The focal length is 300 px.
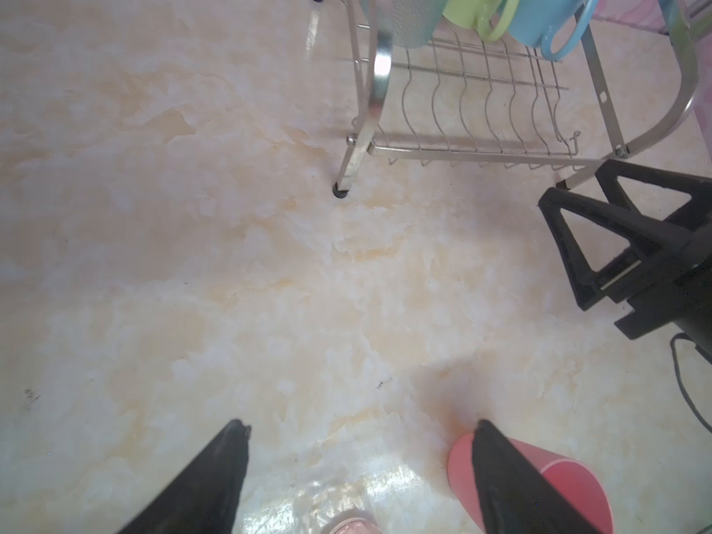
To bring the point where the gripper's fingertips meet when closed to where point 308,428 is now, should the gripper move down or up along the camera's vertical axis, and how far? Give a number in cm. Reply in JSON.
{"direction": "down", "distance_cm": 8.0}

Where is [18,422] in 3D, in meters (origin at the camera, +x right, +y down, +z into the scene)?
(-0.234, 0.101, 0.207)

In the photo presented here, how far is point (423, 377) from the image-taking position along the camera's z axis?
0.297 m

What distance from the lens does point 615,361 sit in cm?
37.2

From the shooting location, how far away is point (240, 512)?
23.3 centimetres

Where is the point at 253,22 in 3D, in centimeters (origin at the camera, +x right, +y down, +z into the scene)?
(-11.0, -24.5, 32.0)

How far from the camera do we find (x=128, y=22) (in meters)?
0.282

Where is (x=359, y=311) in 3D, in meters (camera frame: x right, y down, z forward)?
(0.004, 0.041, 0.291)

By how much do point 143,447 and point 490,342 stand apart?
1.073 ft

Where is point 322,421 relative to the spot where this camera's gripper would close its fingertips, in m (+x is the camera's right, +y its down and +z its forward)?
(-0.029, 0.076, 0.169)

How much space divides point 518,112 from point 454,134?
0.386 feet

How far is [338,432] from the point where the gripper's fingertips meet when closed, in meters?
0.192

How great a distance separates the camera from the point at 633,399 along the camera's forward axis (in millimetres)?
368

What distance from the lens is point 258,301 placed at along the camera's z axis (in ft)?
0.876

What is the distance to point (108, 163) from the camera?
25.4 centimetres

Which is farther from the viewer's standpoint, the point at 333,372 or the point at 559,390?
the point at 559,390

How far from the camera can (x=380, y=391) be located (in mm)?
282

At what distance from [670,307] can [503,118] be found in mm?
309

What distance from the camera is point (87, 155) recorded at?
0.824 feet

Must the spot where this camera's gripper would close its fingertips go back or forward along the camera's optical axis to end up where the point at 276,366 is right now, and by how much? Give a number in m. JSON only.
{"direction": "forward", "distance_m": 0.167}

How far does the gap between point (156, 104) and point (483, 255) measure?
362 mm

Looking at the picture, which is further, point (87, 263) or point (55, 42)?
point (55, 42)

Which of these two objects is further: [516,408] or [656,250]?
[516,408]

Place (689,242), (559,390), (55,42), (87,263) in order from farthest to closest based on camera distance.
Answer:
(559,390), (55,42), (87,263), (689,242)

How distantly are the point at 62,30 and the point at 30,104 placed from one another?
0.074 meters

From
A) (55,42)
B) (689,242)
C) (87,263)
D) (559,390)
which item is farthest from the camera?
(559,390)

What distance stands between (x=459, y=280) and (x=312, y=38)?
0.994 feet
